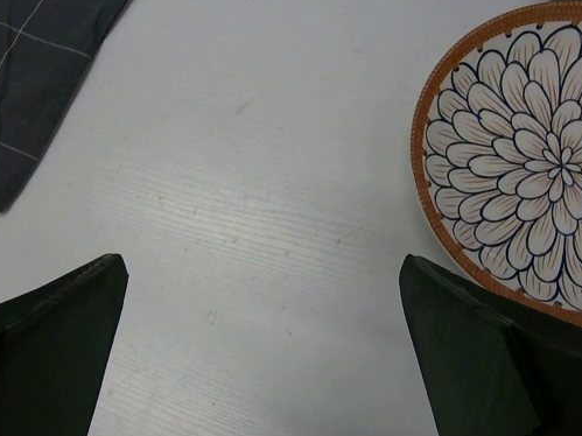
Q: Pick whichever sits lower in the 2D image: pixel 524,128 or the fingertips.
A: the fingertips
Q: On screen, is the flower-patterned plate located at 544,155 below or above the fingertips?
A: above
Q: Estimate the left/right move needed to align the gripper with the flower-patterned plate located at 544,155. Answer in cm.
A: 18 centimeters right
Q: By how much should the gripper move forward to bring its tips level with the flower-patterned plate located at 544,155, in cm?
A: around 13 centimeters
